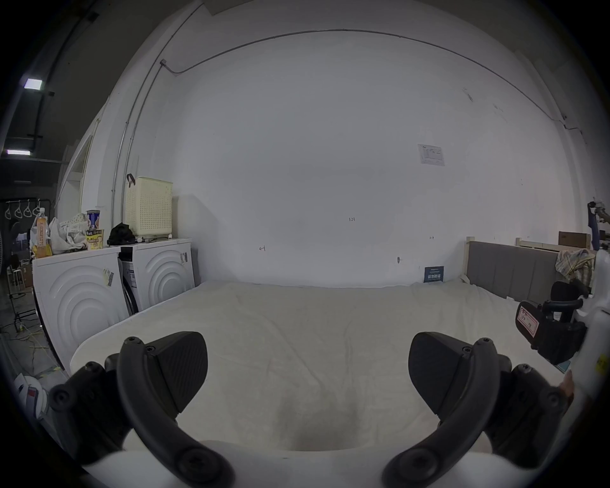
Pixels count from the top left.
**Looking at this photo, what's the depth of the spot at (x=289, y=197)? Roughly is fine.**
I'd say 126 cm.

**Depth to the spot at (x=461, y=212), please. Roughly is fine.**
It's roughly 105 cm from the lens.

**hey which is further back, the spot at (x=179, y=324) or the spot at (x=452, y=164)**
Probably the spot at (x=452, y=164).

